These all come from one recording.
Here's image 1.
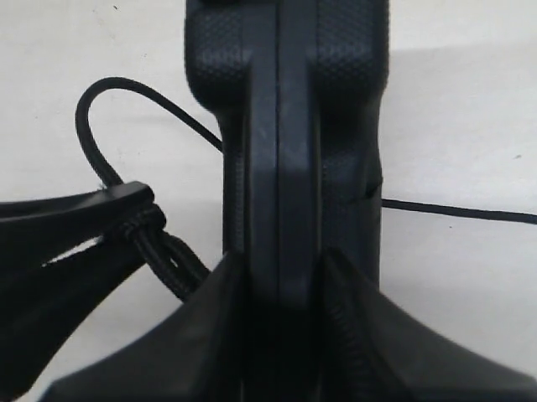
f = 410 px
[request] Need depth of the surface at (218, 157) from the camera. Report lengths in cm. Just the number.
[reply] 35.0
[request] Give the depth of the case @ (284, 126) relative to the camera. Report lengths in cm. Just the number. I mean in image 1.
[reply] 10.7
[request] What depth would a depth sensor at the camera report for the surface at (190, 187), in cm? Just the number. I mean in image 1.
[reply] 35.4
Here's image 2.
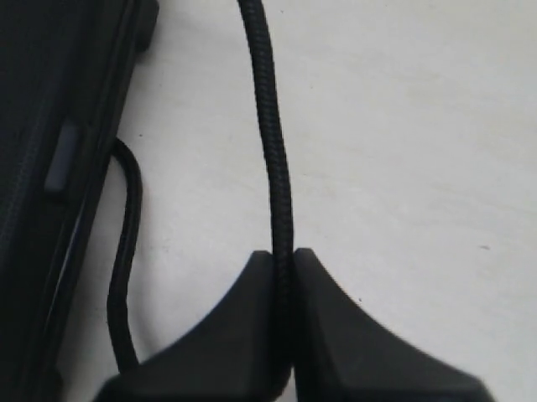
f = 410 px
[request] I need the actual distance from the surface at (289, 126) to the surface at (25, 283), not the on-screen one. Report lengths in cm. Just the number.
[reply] 13.2
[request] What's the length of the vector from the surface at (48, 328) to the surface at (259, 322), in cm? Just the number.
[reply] 10.6
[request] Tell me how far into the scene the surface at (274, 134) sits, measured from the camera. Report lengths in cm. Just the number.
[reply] 11.2
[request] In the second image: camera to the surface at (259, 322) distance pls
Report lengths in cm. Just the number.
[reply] 7.8
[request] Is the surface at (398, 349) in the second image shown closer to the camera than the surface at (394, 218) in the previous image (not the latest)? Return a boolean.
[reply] True
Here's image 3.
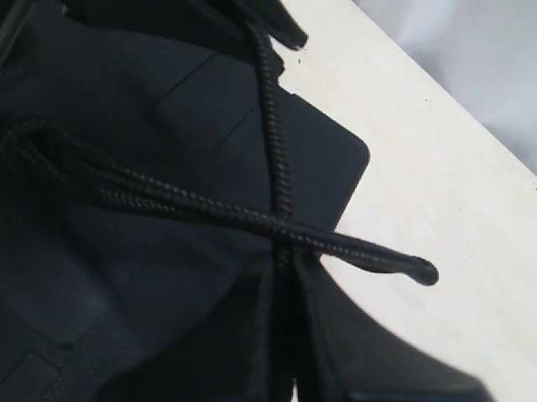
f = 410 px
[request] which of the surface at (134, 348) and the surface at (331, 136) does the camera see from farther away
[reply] surface at (331, 136)
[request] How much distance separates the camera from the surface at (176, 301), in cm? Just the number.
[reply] 16.1
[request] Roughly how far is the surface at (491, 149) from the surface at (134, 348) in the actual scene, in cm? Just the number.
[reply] 41.3
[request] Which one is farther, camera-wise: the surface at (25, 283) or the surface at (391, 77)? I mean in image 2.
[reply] surface at (391, 77)
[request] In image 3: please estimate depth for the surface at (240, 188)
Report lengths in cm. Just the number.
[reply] 19.8
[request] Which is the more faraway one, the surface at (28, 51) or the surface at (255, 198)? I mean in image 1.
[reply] surface at (28, 51)
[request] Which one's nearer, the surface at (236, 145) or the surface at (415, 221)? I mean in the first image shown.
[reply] surface at (236, 145)
